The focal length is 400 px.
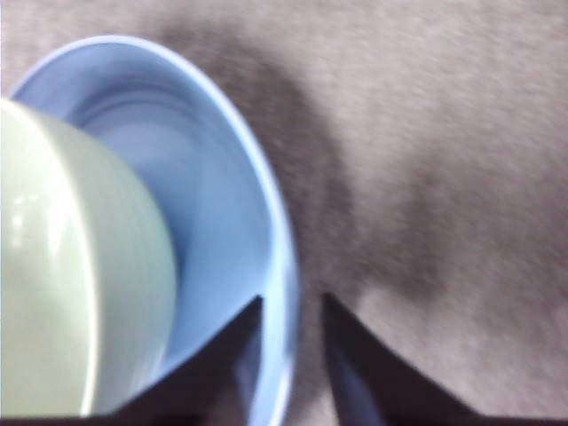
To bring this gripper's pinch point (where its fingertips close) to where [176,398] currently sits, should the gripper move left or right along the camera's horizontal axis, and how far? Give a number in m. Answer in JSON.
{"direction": "left", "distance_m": 0.021}

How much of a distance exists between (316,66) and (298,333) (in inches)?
3.75

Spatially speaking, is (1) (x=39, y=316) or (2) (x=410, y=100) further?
(1) (x=39, y=316)

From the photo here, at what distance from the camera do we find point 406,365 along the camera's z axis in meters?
0.081

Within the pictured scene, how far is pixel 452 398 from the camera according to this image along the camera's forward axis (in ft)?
0.230

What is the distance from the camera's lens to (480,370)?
116mm

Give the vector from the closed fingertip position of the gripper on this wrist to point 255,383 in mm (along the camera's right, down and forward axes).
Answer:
(-10, 16, -17)

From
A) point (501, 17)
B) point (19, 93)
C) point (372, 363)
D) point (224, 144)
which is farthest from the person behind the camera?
point (19, 93)

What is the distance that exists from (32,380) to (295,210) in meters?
0.143

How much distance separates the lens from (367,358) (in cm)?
8.4

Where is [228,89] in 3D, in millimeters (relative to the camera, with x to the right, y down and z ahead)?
(-25, -49, 160)

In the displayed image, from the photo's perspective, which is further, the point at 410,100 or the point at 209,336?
the point at 209,336

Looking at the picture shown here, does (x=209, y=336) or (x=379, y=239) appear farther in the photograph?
(x=209, y=336)

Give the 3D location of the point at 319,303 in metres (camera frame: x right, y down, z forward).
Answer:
(0.010, 0.033, 0.142)

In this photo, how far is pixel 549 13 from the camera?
0.107 metres

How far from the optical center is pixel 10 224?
206 mm

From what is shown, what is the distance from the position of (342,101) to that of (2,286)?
0.626 feet

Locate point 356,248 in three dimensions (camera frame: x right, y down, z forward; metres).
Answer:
(0.022, 0.012, 0.134)

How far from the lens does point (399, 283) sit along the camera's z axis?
0.127 meters

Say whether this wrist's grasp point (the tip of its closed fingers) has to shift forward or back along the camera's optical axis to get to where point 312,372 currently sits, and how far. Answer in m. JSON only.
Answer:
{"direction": "forward", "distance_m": 0.019}

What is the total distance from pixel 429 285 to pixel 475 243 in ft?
0.061

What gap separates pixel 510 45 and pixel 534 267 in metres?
0.062

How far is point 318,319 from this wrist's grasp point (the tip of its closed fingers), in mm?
22

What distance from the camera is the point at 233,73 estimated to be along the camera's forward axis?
0.158 meters

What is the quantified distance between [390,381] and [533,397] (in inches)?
2.43

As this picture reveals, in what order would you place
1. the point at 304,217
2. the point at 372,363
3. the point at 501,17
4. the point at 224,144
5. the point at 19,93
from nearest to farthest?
the point at 372,363, the point at 501,17, the point at 304,217, the point at 224,144, the point at 19,93

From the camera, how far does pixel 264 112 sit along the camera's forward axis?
0.152 m
